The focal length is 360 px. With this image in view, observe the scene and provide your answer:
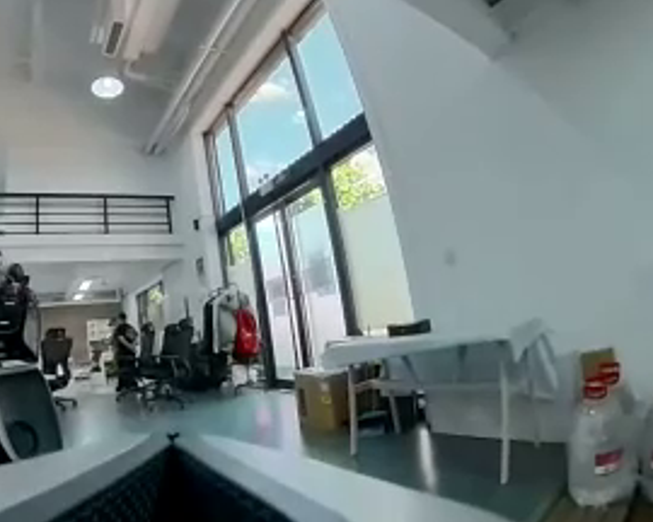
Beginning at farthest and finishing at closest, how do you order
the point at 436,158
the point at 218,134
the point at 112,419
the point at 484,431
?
the point at 218,134
the point at 112,419
the point at 436,158
the point at 484,431

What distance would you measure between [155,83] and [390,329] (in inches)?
205.55

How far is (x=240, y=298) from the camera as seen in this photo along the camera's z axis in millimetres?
4826

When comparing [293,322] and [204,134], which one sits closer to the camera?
[293,322]

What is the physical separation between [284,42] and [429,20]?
2.271 metres

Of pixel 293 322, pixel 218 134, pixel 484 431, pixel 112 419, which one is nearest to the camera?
pixel 484 431

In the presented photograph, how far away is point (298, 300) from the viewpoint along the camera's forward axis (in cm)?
442.4

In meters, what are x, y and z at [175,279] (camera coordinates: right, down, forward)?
(-2.855, 0.370, 6.579)

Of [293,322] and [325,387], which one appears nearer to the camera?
[325,387]

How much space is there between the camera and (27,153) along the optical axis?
4.683m

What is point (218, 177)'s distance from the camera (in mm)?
5831

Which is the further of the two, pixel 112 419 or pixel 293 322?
pixel 293 322

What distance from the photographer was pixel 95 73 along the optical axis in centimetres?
497.0

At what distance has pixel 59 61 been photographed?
438.4 cm

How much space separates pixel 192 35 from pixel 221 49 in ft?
2.621

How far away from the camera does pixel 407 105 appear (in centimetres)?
286.8

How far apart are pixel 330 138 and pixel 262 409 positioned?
2925 mm

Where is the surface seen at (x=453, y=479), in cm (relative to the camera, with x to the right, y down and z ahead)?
(72.9, 111.1, 185.5)

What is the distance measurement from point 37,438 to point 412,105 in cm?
319.3

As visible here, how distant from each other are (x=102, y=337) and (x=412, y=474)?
25.810 feet

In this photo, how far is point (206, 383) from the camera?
491.9 centimetres

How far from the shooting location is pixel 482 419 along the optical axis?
2.382 meters

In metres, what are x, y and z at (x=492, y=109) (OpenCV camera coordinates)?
(1.144, -0.959, 2.423)
